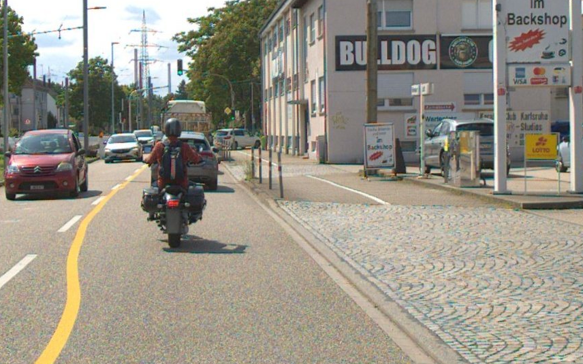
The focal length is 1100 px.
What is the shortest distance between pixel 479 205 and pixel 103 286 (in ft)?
36.0

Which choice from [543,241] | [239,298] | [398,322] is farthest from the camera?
[543,241]

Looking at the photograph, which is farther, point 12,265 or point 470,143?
point 470,143

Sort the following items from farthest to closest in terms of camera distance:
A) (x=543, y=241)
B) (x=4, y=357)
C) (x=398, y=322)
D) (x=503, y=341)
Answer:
(x=543, y=241)
(x=398, y=322)
(x=503, y=341)
(x=4, y=357)

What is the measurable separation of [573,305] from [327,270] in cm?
348

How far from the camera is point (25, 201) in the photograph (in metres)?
23.8

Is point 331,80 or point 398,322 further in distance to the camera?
point 331,80

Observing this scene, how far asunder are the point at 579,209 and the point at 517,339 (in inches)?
463

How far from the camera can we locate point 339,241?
15.3m

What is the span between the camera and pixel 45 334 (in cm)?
822

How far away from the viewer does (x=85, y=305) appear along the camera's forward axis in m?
9.68

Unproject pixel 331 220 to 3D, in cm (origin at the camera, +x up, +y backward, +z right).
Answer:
(-61, -1852, 66)

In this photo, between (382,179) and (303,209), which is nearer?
(303,209)

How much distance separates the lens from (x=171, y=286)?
10866 millimetres

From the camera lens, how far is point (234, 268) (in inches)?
485

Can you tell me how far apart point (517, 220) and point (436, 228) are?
1.61 m

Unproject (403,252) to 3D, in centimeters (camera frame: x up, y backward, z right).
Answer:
(-81, -1352, 135)

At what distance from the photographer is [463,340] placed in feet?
26.6

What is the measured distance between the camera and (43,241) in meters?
14.7

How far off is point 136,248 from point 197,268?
78.5 inches

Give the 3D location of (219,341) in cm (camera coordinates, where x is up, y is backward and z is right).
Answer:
(-111, -809, -53)

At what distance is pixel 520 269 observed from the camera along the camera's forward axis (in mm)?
11753

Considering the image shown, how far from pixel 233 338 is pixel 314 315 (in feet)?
3.99
